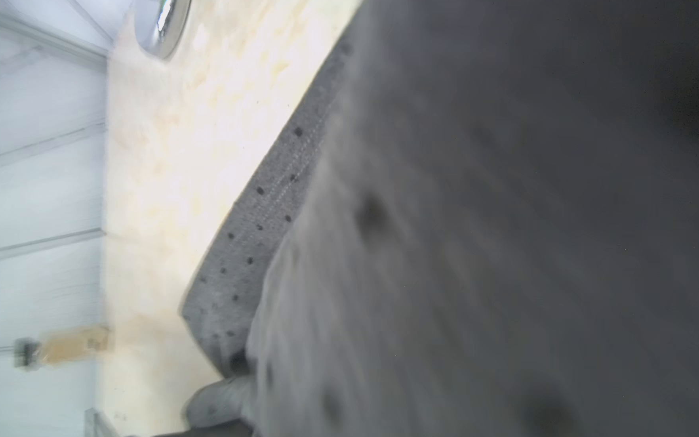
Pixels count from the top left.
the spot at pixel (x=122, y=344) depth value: 435 mm
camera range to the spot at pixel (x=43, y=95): 528 mm
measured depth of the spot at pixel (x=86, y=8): 486 mm
